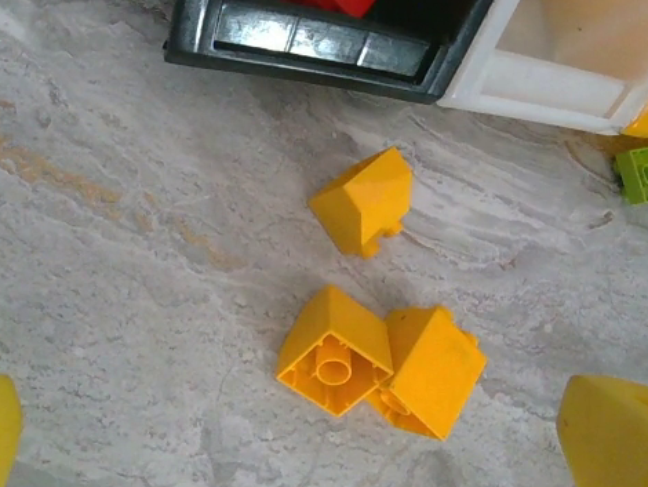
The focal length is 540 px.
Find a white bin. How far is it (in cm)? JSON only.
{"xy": [594, 36], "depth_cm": 29.1}
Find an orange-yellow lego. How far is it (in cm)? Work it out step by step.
Position in the image: (361, 207)
Edges: (330, 235), (412, 174)
Size in the image = √((412 - 330)² + (235 - 174)²) = 102 px
Actual size ≈ 4.2 cm
Depth = focal length · actual size / size in the image = 540 · 4.2 / 102 = 22.2 cm
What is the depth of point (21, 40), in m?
0.197
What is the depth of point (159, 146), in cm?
21.1
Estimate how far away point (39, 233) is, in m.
0.187
